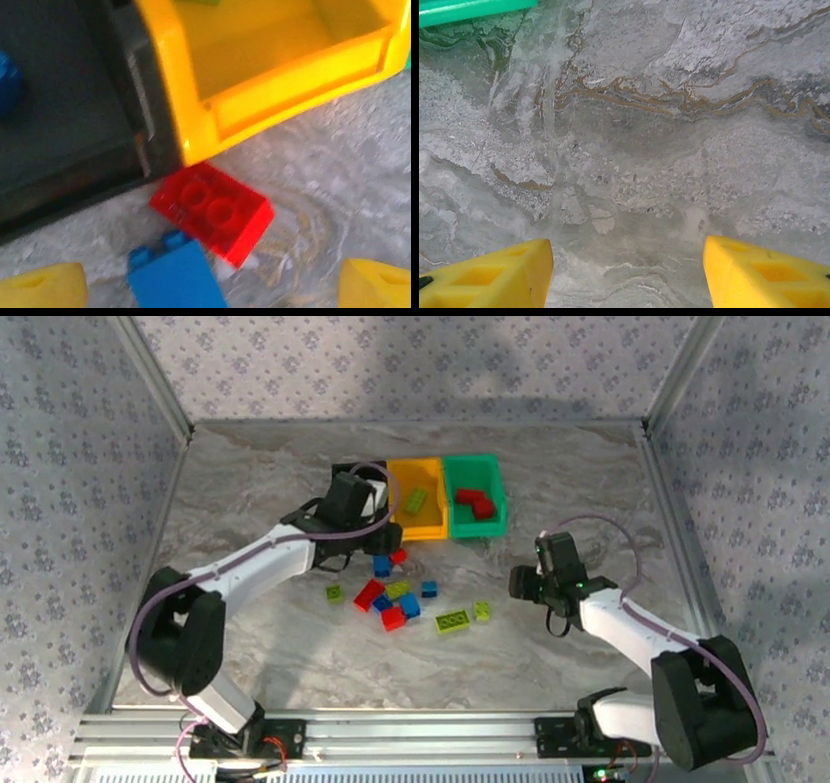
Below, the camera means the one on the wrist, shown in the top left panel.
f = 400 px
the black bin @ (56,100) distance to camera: 194mm
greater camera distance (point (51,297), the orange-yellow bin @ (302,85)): The orange-yellow bin @ (302,85)
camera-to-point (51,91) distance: 194mm
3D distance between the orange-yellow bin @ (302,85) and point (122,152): 84mm
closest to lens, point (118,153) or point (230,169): Point (118,153)
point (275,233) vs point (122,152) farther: Point (275,233)
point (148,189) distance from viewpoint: 199mm
